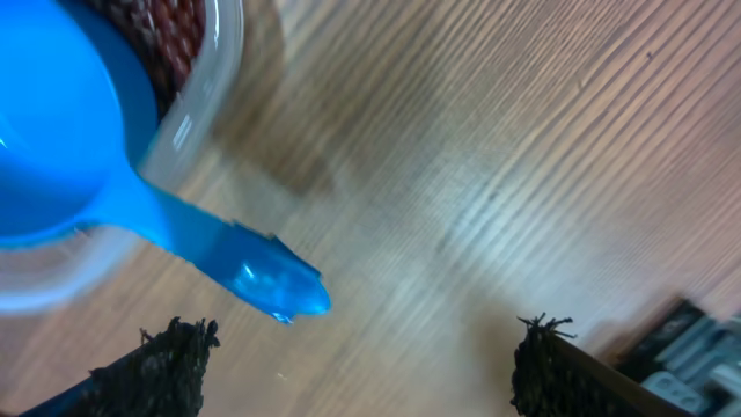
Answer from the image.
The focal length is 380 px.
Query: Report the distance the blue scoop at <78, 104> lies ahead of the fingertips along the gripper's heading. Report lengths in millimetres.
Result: approximately 81 millimetres
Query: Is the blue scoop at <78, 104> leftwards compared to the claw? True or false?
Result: true
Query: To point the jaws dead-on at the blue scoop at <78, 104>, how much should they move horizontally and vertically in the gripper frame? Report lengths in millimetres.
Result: left 117 millimetres, then up 46 millimetres
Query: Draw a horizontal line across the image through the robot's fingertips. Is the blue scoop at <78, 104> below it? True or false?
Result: false
